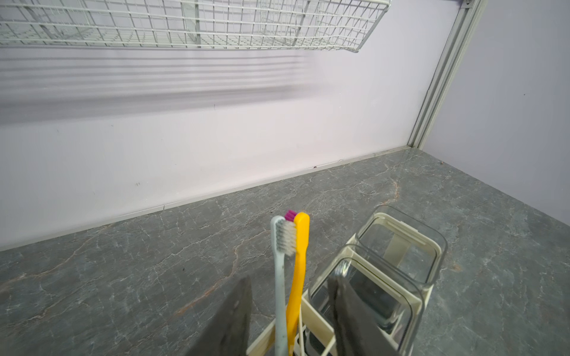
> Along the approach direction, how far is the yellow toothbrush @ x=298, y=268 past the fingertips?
I'd say 3.2 centimetres.
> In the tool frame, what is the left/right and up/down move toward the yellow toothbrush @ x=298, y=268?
It's 0.8 centimetres right and 2.5 centimetres down.
